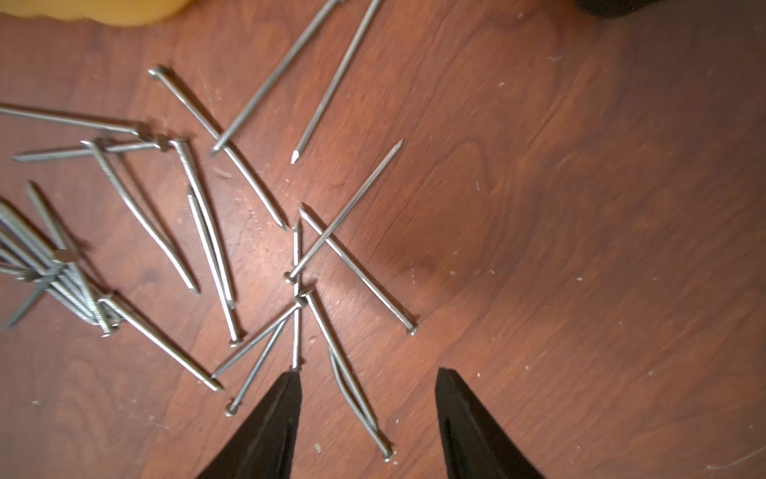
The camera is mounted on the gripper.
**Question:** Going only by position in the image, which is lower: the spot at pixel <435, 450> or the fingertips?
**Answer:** the spot at pixel <435, 450>

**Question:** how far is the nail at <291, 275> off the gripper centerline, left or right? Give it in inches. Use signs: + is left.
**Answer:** 1.4

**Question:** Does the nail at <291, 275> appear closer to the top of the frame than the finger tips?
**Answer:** yes

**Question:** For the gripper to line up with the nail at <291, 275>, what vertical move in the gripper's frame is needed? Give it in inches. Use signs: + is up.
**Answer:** 0.7

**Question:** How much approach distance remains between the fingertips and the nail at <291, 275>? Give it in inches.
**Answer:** 1.6

